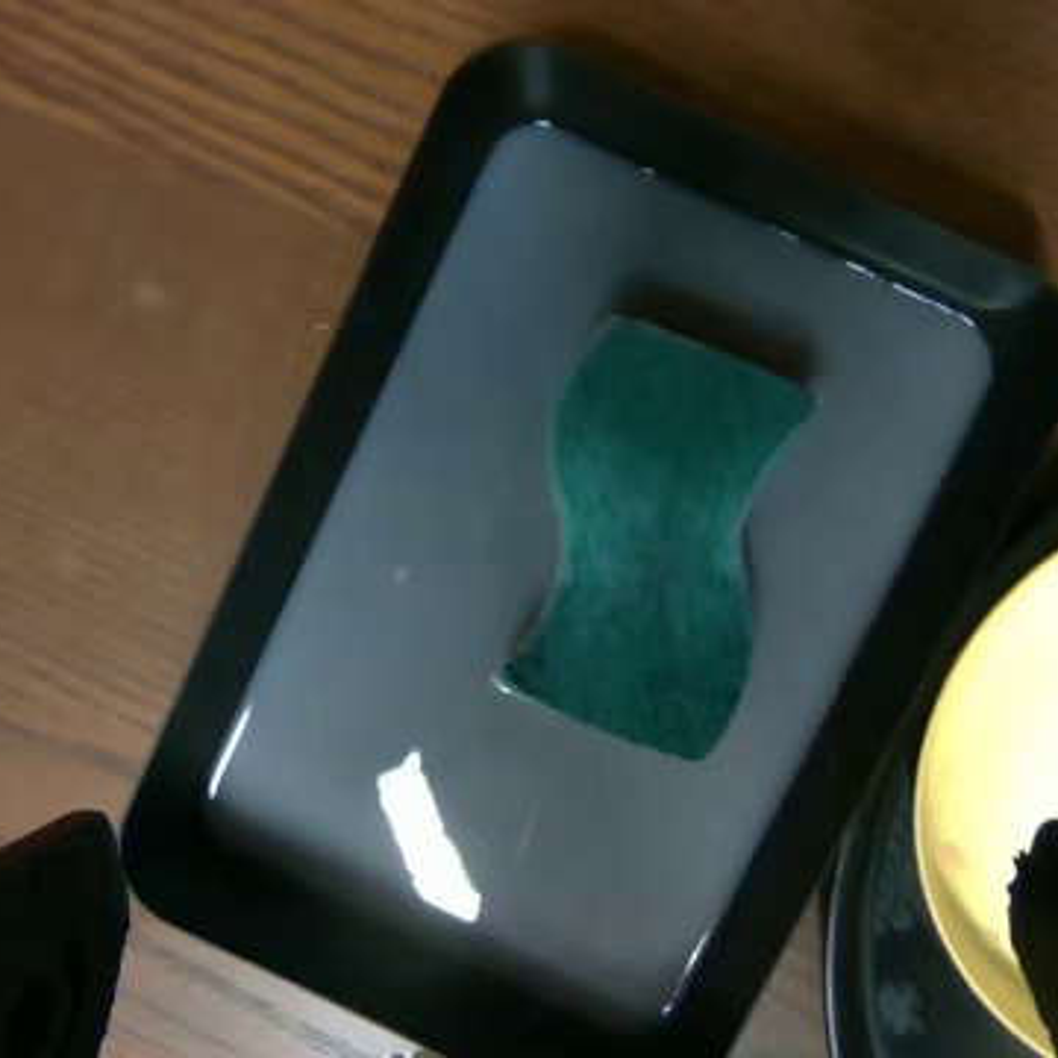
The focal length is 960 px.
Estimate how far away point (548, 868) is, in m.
0.310
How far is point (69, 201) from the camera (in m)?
0.302
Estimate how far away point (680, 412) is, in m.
0.264
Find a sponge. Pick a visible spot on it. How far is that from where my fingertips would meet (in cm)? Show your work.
Where the fingertips would meet: pixel (560, 867), depth ≈ 9.5 cm
Sponge: pixel (677, 421), depth ≈ 26.5 cm
Forward = object depth − fingertip depth = 26.5 − 9.5 = 17.0 cm
Right of the fingertips ≈ 3.0 cm
Down from the fingertips ≈ -6.4 cm
Straight-line distance = √(forward² + right² + down²) = √(17.0² + 3.0² + (-6.4)²) = 18.4 cm
